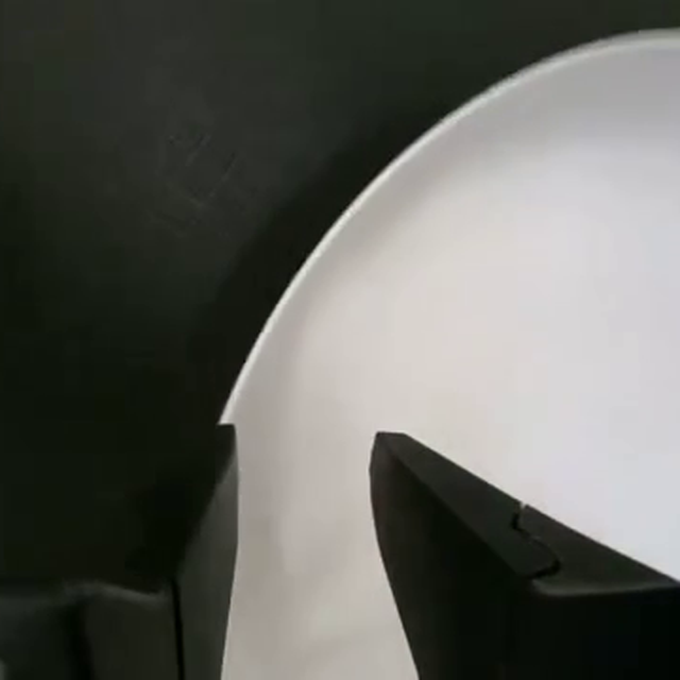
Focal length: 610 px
How far is the plate near x=561, y=310 from where the picture was taken? Answer in a sentence.
The plate near x=561, y=310 is at a depth of 19.0 cm.
Gripper needs to face the plate near x=561, y=310. What's the shift across and up/down? Answer in a sentence.
The lateral and vertical move bringing the gripper in line with the plate near x=561, y=310 is 8.7 cm to the right and 0.1 cm up.
